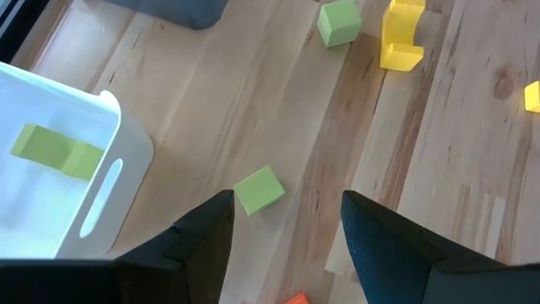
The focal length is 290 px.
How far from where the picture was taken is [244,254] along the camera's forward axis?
0.250m

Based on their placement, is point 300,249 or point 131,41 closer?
point 300,249

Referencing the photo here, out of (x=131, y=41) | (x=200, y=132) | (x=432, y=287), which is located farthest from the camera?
(x=131, y=41)

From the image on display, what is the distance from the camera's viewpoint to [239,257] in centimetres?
24.9

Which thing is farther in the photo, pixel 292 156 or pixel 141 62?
pixel 141 62

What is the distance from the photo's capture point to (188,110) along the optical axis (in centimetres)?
28.0

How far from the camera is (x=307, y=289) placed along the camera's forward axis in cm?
24.3

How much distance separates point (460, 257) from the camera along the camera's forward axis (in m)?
0.062

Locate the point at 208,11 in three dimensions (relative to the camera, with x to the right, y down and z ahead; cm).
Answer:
(-6.0, -13.7, 28.1)

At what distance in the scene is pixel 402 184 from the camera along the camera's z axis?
10.36 inches

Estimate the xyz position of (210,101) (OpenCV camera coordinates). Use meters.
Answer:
(-0.059, -0.049, 0.282)

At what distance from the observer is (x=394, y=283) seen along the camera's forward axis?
2.88 inches

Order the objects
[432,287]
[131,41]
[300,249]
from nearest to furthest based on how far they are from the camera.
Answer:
[432,287], [300,249], [131,41]

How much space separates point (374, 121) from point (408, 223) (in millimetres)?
213

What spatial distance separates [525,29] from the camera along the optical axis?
11.76 inches

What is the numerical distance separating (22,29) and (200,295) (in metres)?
0.367

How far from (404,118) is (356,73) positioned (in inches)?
2.51

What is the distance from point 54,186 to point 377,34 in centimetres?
34.7

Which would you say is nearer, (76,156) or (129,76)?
(76,156)

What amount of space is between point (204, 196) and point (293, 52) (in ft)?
0.547

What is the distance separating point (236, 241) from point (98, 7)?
28.6 cm

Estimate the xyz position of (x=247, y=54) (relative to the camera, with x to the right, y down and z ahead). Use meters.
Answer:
(-0.023, -0.098, 0.294)

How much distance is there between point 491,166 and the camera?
0.267 meters
